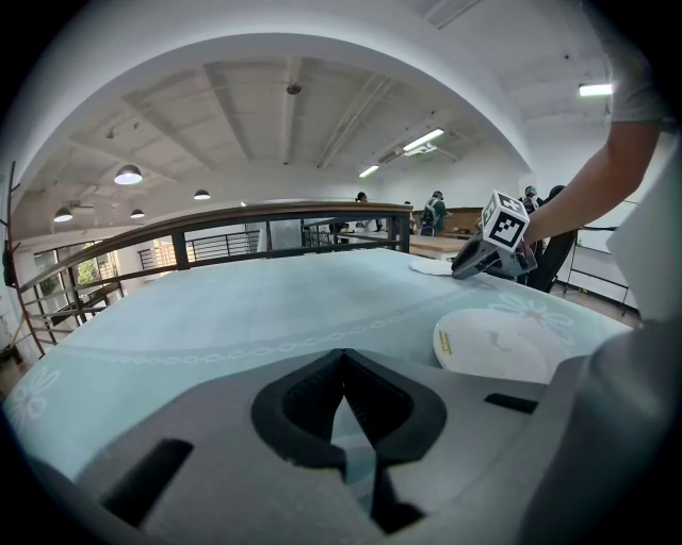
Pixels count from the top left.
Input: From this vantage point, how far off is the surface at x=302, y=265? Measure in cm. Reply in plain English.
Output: I'd estimate 50.2 centimetres.
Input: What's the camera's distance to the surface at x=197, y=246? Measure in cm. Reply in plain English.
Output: Roughly 494.2 centimetres from the viewpoint.
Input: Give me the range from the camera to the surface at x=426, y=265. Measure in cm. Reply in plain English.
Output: The camera is 44.1 centimetres from the surface at x=426, y=265.
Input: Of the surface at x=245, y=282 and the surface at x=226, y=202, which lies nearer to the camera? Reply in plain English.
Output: The surface at x=245, y=282, I think.
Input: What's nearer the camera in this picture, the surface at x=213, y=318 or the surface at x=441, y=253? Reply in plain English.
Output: It looks like the surface at x=213, y=318 is nearer.
